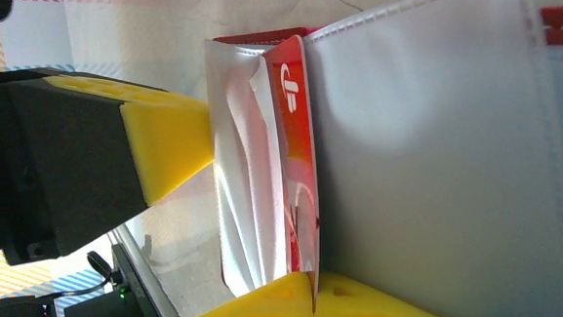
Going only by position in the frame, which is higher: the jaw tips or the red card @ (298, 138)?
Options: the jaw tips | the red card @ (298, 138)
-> the red card @ (298, 138)
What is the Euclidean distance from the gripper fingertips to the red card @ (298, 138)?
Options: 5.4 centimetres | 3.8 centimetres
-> 3.8 centimetres
